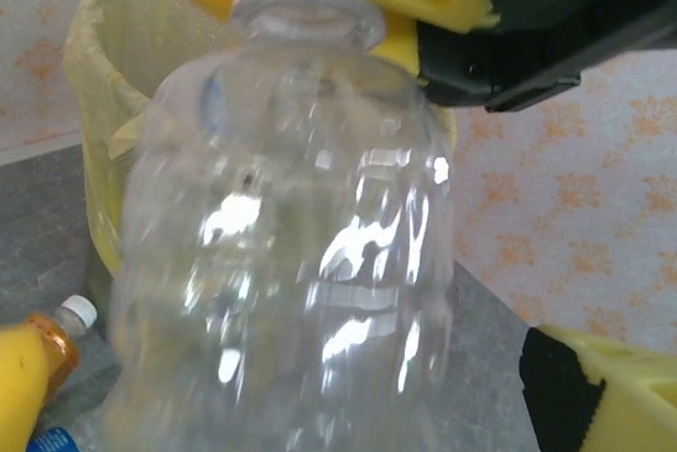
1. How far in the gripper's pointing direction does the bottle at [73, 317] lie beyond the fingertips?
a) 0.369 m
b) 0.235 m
b) 0.235 m
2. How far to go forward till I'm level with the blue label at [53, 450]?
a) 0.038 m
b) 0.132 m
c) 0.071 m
b) 0.132 m
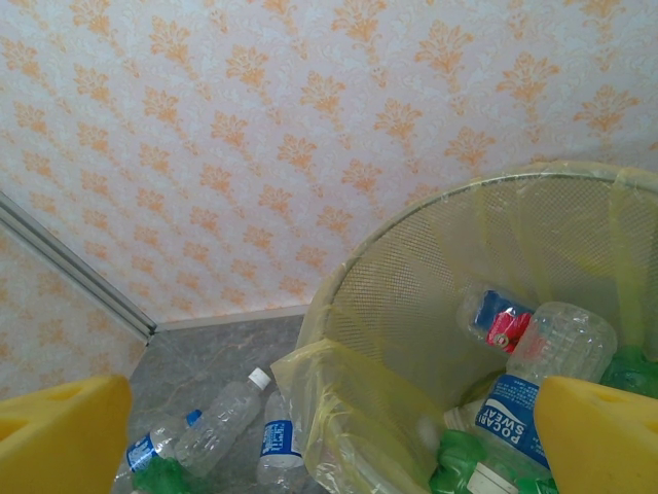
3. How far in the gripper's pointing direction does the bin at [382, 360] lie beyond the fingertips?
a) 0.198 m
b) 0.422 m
a) 0.198 m
